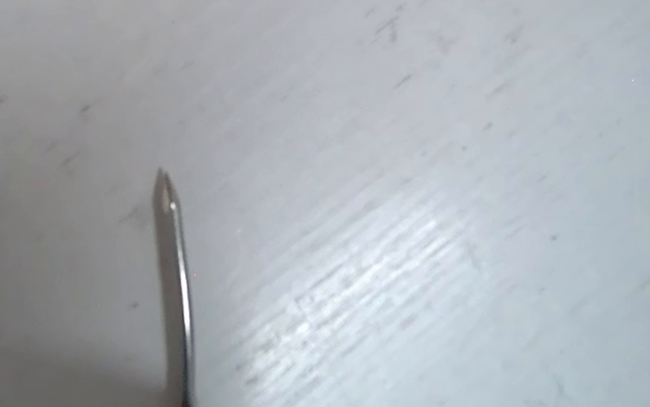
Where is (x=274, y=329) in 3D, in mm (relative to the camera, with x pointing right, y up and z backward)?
(-10, -21, -99)

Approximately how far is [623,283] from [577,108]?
35 mm

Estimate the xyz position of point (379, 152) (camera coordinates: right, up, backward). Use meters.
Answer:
(0.008, 0.009, -0.099)

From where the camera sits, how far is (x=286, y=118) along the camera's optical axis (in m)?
0.092

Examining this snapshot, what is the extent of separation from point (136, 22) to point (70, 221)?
3.2 centimetres

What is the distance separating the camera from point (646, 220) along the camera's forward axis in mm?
123

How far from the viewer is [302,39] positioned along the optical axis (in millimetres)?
90

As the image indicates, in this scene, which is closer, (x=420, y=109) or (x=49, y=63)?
(x=49, y=63)

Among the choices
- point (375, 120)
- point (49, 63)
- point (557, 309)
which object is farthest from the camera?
point (557, 309)

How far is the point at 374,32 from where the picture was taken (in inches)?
3.71

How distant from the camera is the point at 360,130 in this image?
0.097m

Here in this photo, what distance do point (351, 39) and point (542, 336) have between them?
67mm

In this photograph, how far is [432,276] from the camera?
0.357 ft

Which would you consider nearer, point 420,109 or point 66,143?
point 66,143

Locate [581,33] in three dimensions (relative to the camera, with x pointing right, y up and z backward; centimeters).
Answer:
(4.4, 2.9, -10.9)

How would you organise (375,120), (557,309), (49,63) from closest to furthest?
(49,63) < (375,120) < (557,309)

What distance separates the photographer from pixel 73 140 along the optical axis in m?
0.079

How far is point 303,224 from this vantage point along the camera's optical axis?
0.097m

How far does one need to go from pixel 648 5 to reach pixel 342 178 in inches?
2.52

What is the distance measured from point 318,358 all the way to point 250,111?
4.4cm

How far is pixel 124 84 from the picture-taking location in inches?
3.17

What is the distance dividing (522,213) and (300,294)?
44 millimetres
